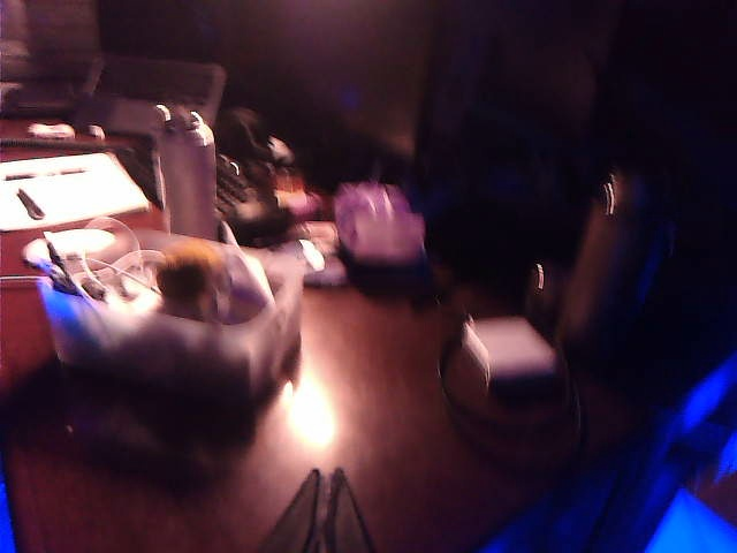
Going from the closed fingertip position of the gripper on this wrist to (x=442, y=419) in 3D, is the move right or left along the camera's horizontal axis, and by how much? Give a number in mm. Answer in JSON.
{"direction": "right", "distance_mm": 72}

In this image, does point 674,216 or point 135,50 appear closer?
point 674,216

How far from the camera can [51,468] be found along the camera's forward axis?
41.0 centimetres

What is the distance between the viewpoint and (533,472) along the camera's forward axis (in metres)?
0.441

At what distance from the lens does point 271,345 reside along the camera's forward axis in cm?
49.8

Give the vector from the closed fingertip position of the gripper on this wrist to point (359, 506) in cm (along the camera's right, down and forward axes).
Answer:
(-0.3, 13.9, 30.4)

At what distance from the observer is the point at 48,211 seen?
2.648ft

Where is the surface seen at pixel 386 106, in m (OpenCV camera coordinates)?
(0.018, -0.272, 0.849)

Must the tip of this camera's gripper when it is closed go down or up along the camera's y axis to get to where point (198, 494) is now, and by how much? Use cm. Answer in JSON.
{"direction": "down", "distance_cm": 13.0}

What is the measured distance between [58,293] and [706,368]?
678mm

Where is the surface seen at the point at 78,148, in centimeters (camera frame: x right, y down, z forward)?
(-59.5, -25.5, 105.8)

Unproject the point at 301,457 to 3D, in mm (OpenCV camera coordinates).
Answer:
(-62, 152, 437)

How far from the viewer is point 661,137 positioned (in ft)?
2.605

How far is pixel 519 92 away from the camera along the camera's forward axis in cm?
97.8

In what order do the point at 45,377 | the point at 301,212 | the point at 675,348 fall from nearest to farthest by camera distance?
the point at 45,377
the point at 675,348
the point at 301,212

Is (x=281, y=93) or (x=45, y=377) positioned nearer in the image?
(x=45, y=377)

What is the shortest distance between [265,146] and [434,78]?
39.3 cm

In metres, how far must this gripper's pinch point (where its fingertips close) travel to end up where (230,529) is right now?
0.328

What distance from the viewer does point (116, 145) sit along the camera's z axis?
3.563 feet

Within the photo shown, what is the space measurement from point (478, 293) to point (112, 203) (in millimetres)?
600

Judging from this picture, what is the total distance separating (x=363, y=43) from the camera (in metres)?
0.853

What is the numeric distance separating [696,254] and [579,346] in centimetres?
32.5

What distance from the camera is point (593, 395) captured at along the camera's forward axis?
534 mm

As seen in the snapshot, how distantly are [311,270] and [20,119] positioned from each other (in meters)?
0.920

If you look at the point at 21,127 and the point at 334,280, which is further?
the point at 21,127

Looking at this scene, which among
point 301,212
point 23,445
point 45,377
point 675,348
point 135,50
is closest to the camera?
point 23,445

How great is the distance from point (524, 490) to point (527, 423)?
79 millimetres
